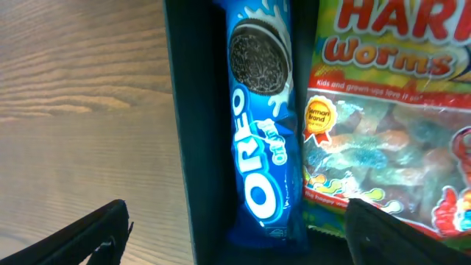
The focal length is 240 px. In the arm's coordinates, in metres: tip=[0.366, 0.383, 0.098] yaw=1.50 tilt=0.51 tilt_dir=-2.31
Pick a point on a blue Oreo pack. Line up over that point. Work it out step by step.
Blue Oreo pack: pixel (262, 132)
Where the gripper would land: (273, 175)
Offset right in the image ≈ -0.007 m
Offset up in the image ≈ 0.028 m
Image right, in the arm's axes = (cos(yaw), sin(yaw)) = (cos(1.50), sin(1.50)) = (0.071, 0.997)
Image up, in the arm's axes = (-sin(yaw), cos(yaw)) = (-0.997, 0.071)
Move = offset right × image right + offset up × image up = -0.007 × (0.071, 0.997) + 0.028 × (-0.997, 0.071) = (-0.028, -0.005) m
Target = tip + move = (0.366, 0.383) + (-0.028, -0.005) = (0.338, 0.378) m
Distance to move = √((-0.028)² + (-0.005)²) = 0.028 m
Lined up before the move (within 0.02 m)? 0.028 ≥ 0.02, so no
